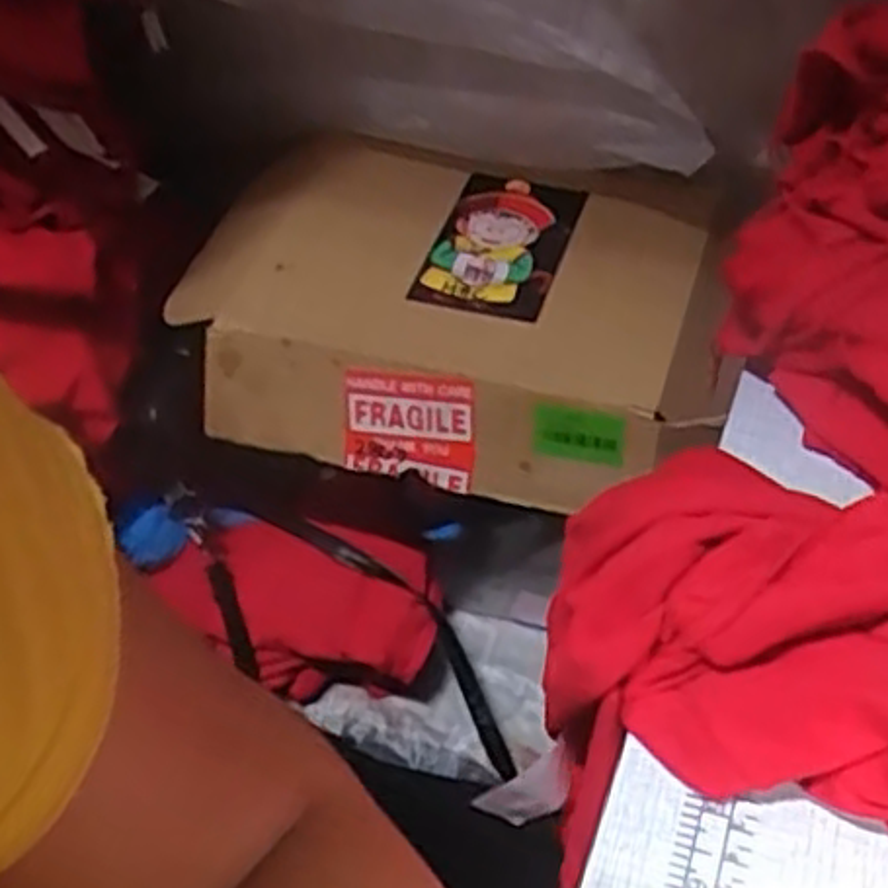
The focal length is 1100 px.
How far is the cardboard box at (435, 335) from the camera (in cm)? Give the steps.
Edge pixels: (164, 304), (733, 370)
Physical size: about 34.5 cm
Apparent size = sqrt((733 - 164)^2 + (370 - 304)^2) = 573 px
Distance from the camera = focal length * physical size / apparent size = 1100 * 34.5 / 573 = 66.2 cm
